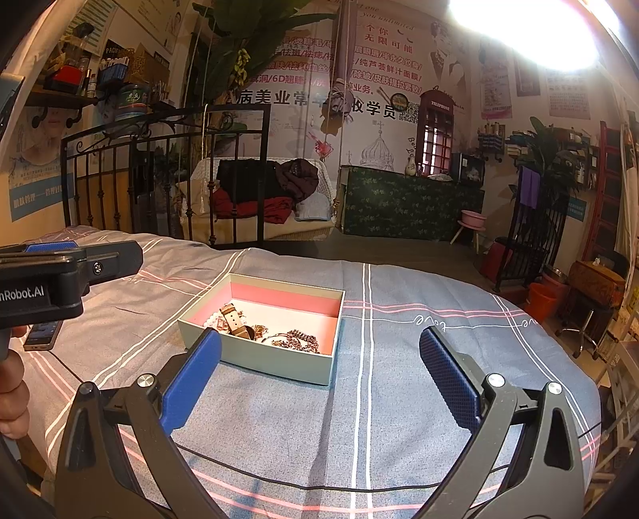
(1) Out of the spot at column 293, row 334 and the spot at column 348, row 272, which is closer in?
Solution: the spot at column 293, row 334
(2) Depth reading at the spot at column 402, row 227?
Solution: 8.8 feet
(3) is the spot at column 446, row 155 nearer to camera compared to the spot at column 155, row 171
Solution: no
